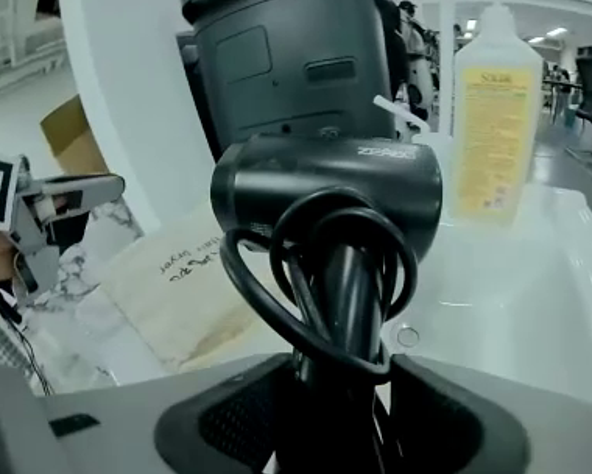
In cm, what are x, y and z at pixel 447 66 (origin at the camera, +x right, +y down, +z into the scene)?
(15.9, -19.5, 19.3)

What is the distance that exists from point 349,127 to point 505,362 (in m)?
0.604

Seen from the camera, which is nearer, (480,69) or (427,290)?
(480,69)

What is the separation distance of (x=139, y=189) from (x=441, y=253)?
26.99 inches

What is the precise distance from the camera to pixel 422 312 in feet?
1.096

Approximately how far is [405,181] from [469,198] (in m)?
0.221

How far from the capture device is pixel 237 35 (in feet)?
1.678

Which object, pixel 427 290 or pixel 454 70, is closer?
pixel 454 70

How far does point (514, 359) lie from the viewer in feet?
0.681

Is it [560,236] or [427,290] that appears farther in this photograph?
[427,290]

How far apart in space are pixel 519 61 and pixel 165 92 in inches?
28.78

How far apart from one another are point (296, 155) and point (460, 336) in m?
0.350

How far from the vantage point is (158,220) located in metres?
0.612

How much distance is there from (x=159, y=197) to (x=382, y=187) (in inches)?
25.37

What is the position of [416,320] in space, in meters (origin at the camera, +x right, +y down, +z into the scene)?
(0.190, 0.136, 0.332)

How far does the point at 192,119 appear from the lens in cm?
63.6

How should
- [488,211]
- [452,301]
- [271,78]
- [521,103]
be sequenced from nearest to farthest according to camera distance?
[521,103] < [488,211] < [452,301] < [271,78]

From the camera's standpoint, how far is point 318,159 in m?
0.115

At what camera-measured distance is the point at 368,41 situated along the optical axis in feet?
1.513

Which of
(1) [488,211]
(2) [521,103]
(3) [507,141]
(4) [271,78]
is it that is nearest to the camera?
(2) [521,103]

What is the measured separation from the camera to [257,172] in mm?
120

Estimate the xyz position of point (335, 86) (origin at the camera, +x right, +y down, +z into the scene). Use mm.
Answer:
(85, -376, 525)

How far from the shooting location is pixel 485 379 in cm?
5.9
